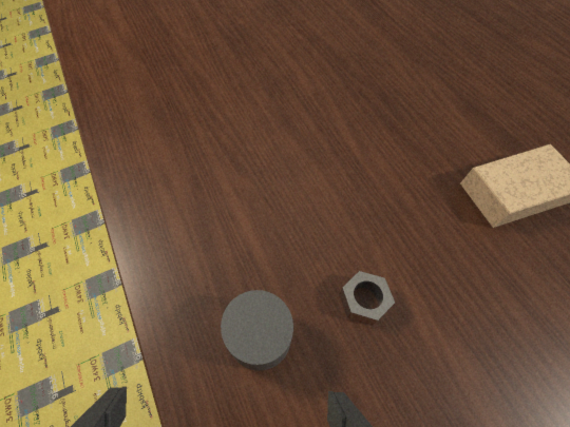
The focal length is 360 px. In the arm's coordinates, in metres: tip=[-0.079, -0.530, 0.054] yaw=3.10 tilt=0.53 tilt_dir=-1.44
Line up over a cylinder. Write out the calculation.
Cylinder: at (258, 329)
Where the gripper would land: (247, 406)
Error right in the picture ≈ 0.008 m
Error up in the picture ≈ 0.044 m
Picture right, in the arm's axes = (cos(yaw), sin(yaw)) = (cos(3.10), sin(3.10)) = (-0.999, 0.042)
Picture up, in the arm's axes = (-sin(yaw), cos(yaw)) = (-0.042, -0.999)
Move = error right × picture right + error up × picture up = 0.008 × (-0.999, 0.042) + 0.044 × (-0.042, -0.999) = (-0.010, -0.044) m
New position = tip + move = (-0.079, -0.530) + (-0.010, -0.044) = (-0.089, -0.574) m
Length of the move = √((-0.010)² + (-0.044)²) = 0.045 m
Lined up before moving (within 0.02 m)? 0.045 ≥ 0.02, so no
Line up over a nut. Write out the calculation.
Nut: at (375, 288)
Where the gripper would land: (247, 406)
Error right in the picture ≈ 0.095 m
Error up in the picture ≈ 0.080 m
Picture right, in the arm's axes = (cos(yaw), sin(yaw)) = (cos(3.10), sin(3.10)) = (-0.999, 0.042)
Picture up, in the arm's axes = (-sin(yaw), cos(yaw)) = (-0.042, -0.999)
Move = error right × picture right + error up × picture up = 0.095 × (-0.999, 0.042) + 0.080 × (-0.042, -0.999) = (-0.098, -0.076) m
New position = tip + move = (-0.079, -0.530) + (-0.098, -0.076) = (-0.177, -0.606) m
Length of the move = √((-0.098)² + (-0.076)²) = 0.124 m
Lined up before moving (within 0.02 m)? 0.124 ≥ 0.02, so no
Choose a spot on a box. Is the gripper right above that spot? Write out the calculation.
Box: at (524, 185)
Where the gripper would land: (247, 406)
Error right in the picture ≈ 0.218 m
Error up in the picture ≈ 0.160 m
Picture right, in the arm's axes = (cos(yaw), sin(yaw)) = (cos(3.10), sin(3.10)) = (-0.999, 0.042)
Picture up, in the arm's axes = (-sin(yaw), cos(yaw)) = (-0.042, -0.999)
Move = error right × picture right + error up × picture up = 0.218 × (-0.999, 0.042) + 0.160 × (-0.042, -0.999) = (-0.225, -0.151) m
New position = tip + move = (-0.079, -0.530) + (-0.225, -0.151) = (-0.304, -0.681) m
Length of the move = √((-0.225)² + (-0.151)²) = 0.271 m
Lined up (within 0.02 m)? 0.271 ≥ 0.02, so no
